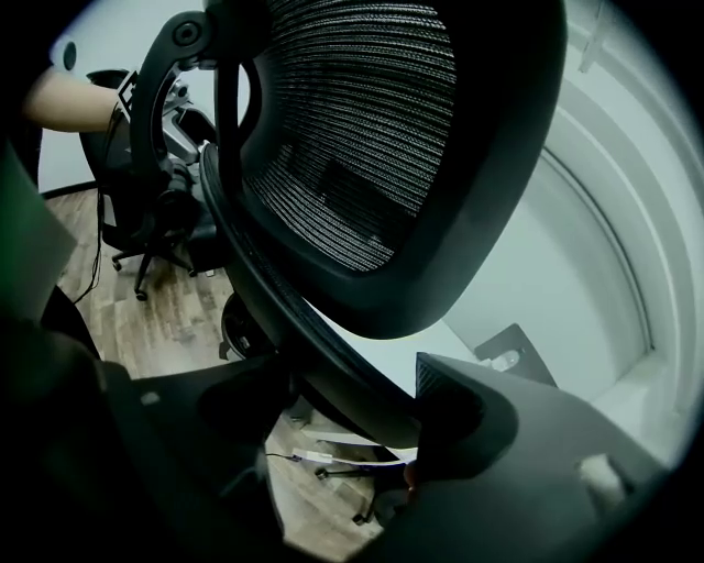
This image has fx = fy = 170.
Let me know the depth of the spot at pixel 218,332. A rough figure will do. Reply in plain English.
In camera coordinates, the spot at pixel 218,332 has a depth of 0.79 m.
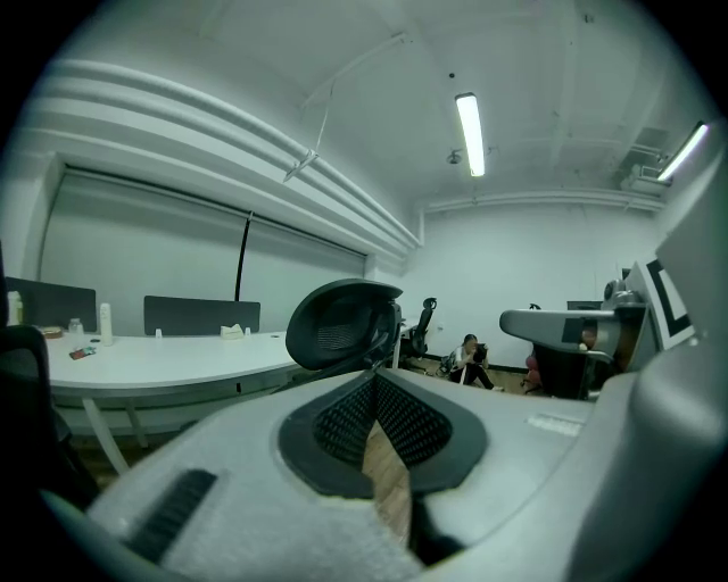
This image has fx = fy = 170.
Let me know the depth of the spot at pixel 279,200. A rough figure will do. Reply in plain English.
In camera coordinates, the spot at pixel 279,200 has a depth of 1.33 m.
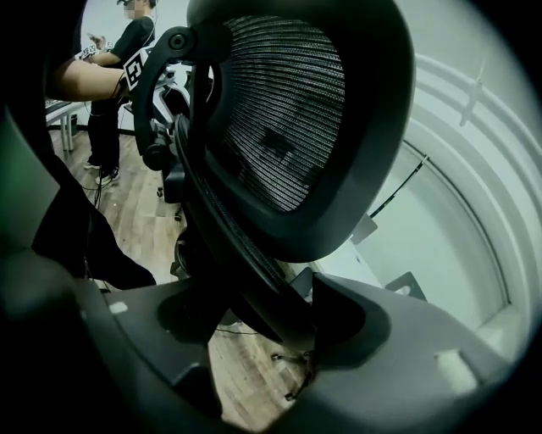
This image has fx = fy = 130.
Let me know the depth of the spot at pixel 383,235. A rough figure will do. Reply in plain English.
In camera coordinates, the spot at pixel 383,235 has a depth of 0.95 m.
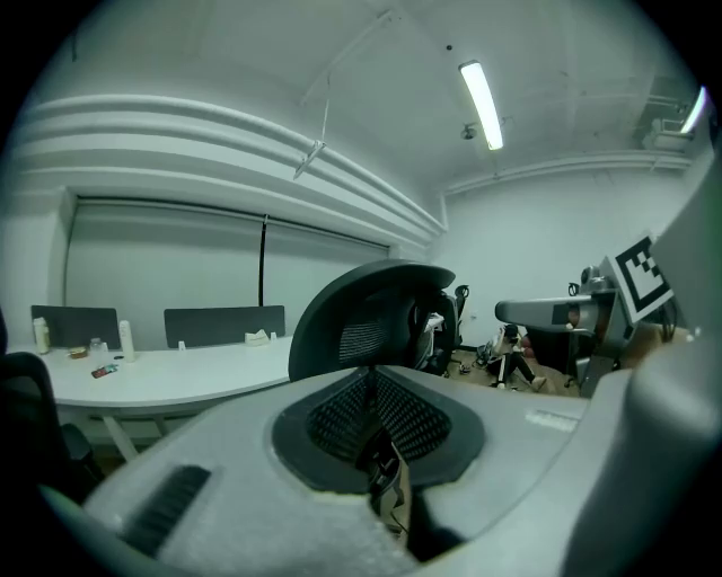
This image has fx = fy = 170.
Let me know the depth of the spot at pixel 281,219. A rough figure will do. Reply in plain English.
In camera coordinates, the spot at pixel 281,219 has a depth of 1.42 m.
